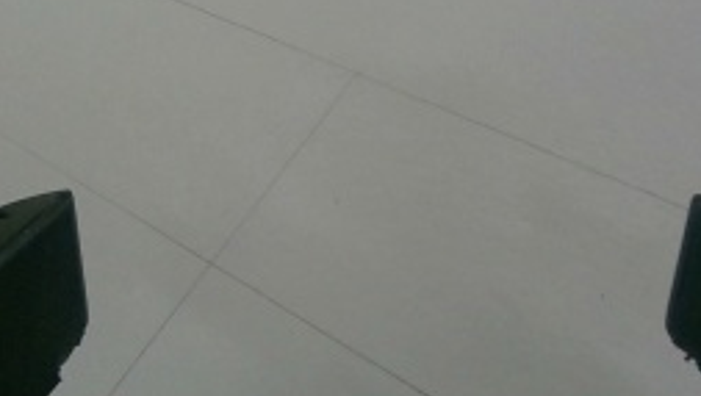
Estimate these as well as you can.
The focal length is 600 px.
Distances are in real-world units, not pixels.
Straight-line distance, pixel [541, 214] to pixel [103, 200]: 15.3 cm.
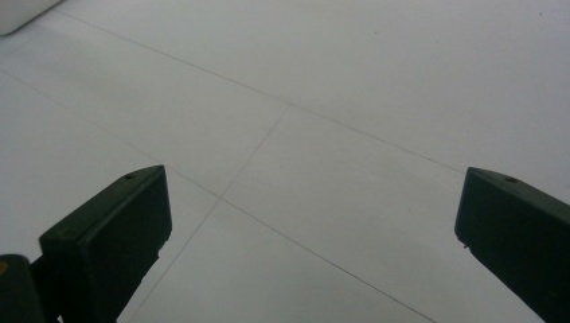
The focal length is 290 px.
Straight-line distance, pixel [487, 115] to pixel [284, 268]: 17.9 cm.
